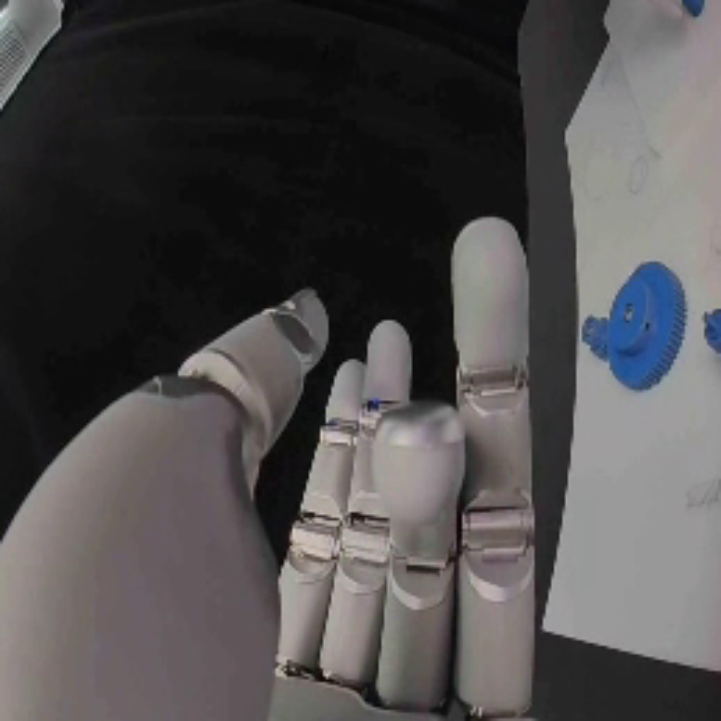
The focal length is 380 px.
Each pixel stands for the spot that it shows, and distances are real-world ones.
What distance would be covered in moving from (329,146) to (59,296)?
623 mm

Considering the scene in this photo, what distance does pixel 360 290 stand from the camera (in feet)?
2.09

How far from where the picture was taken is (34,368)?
0.59 meters

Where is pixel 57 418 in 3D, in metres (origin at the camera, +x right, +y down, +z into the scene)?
(-0.570, 0.068, 0.554)

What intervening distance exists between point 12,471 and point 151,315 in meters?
0.41

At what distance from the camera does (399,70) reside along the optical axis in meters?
0.81

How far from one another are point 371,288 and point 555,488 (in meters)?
0.41

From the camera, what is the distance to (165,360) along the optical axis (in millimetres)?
587

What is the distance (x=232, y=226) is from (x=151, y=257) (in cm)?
16.9

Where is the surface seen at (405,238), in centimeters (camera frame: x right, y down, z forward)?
(8.2, -17.1, 67.0)

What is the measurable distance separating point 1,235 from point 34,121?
0.44 metres

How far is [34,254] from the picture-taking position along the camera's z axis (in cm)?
68.9

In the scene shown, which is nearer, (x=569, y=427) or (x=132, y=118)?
(x=569, y=427)

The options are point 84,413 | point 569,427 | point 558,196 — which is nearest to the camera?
point 569,427

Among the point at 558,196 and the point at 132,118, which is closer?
the point at 558,196

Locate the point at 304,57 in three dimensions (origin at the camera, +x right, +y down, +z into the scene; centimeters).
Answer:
(-9.2, -58.5, 82.1)

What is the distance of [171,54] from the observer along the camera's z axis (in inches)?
35.07

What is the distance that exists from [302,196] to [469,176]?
0.32 m

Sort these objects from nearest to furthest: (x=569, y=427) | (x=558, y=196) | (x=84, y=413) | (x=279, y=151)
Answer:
(x=569, y=427)
(x=558, y=196)
(x=84, y=413)
(x=279, y=151)

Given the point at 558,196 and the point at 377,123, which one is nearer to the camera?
the point at 558,196

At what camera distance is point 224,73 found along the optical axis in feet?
2.70

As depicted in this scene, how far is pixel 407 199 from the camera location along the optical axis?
2.241 feet

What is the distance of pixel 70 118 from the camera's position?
862mm
